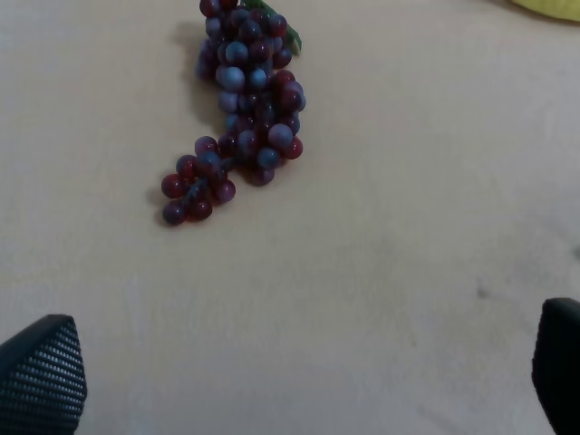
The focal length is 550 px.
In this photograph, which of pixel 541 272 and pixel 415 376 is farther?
pixel 541 272

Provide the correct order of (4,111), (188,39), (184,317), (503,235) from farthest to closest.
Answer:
(188,39), (4,111), (503,235), (184,317)

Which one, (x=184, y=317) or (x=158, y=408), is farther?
(x=184, y=317)

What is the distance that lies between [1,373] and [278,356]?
0.285 metres

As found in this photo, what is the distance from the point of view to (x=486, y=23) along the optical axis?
1.851 ft

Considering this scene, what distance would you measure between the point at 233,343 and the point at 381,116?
241 mm

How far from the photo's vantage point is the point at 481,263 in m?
0.410

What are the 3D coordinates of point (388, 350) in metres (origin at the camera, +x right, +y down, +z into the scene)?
(0.064, 0.088, 0.371)

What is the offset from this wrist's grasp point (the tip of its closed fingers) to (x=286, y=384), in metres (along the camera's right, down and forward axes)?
(-0.007, 0.079, 0.237)

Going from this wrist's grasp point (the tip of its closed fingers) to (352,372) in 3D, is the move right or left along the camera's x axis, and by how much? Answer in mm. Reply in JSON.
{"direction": "right", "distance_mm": 36}

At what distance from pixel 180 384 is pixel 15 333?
118mm

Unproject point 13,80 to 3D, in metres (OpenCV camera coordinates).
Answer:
(-0.251, -0.124, 0.502)

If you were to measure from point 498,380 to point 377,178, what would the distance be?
0.176 metres

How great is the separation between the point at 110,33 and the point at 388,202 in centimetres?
32.0

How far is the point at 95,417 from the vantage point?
343 millimetres

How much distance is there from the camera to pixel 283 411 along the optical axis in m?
0.348

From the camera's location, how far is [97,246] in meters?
0.410

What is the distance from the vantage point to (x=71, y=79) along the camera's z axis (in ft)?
1.656

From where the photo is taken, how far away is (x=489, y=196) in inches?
17.48

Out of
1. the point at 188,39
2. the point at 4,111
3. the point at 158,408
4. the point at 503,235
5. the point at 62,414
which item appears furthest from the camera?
the point at 188,39

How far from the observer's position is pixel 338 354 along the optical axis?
369 mm

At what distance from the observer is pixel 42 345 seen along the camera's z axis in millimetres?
103

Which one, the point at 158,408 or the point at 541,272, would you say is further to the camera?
the point at 541,272

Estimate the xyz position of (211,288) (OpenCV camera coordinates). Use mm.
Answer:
(-58, 50, 393)

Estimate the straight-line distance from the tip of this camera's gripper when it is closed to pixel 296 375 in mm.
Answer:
252

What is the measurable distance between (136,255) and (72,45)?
0.806 ft

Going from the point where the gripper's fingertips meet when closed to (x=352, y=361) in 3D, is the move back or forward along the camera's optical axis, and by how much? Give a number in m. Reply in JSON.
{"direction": "forward", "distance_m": 0.247}
